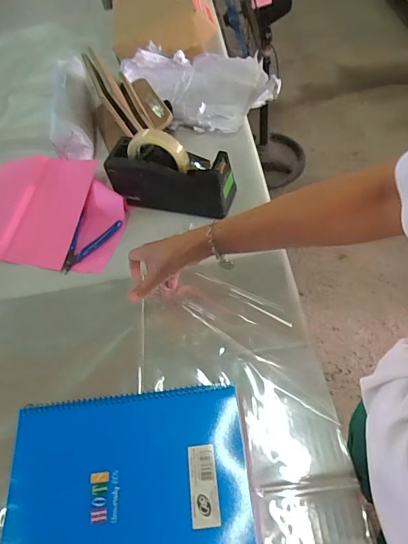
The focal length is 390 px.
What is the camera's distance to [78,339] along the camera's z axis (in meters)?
0.561

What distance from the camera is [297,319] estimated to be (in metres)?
0.526

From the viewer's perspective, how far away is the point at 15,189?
27.42 inches

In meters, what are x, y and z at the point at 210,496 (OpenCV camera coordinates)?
(0.006, 0.218, 0.377)

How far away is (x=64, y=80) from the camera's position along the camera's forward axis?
760 millimetres

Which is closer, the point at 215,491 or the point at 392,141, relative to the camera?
the point at 215,491

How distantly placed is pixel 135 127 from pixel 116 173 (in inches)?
5.01

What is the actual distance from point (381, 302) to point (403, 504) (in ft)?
3.737

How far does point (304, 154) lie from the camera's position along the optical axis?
6.002ft

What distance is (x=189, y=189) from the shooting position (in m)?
0.613

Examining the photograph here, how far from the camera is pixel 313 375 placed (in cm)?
49.2

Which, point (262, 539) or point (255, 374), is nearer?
point (262, 539)

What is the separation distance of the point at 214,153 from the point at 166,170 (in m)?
0.177

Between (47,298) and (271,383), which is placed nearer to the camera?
(271,383)

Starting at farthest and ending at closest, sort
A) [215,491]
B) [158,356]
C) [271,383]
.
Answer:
1. [158,356]
2. [271,383]
3. [215,491]

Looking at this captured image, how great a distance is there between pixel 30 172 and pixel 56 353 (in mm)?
348

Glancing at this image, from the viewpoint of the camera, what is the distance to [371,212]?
35.9 cm

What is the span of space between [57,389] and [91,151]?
43.5cm

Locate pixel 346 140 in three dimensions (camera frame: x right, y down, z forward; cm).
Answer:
(65.3, -60.1, 177.3)

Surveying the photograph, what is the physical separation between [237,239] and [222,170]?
0.201m

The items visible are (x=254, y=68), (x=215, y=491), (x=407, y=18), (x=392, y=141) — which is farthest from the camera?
(x=407, y=18)

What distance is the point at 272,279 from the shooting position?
22.32 inches

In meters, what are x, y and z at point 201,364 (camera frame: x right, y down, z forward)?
(-0.004, 0.126, 0.531)
